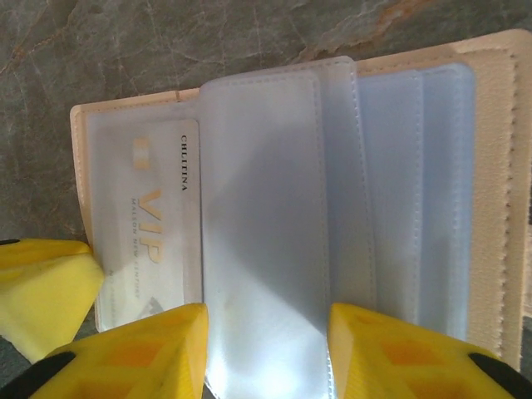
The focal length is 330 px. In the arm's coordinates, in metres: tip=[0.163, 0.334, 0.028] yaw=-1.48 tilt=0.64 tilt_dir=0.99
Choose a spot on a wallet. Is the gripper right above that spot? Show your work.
Wallet: at (270, 195)
Spot straight below the gripper: (270, 319)
Offset right in the image ≈ 0.001 m
Offset up in the image ≈ 0.036 m
Image right, in the arm's axes = (cos(yaw), sin(yaw)) = (cos(-1.48), sin(-1.48)) = (0.091, -0.996)
Image up, in the arm's axes = (-sin(yaw), cos(yaw)) = (0.996, 0.091)
Move = offset right * image right + offset up * image up = 0.001 * (0.091, -0.996) + 0.036 * (0.996, 0.091) = (0.036, 0.002) m
New position = tip + move = (0.163, 0.334) + (0.036, 0.002) = (0.199, 0.336) m
Distance to move = sqrt(0.036^2 + 0.002^2) = 0.036 m
Lined up (within 0.02 m)? 0.036 >= 0.02, so no
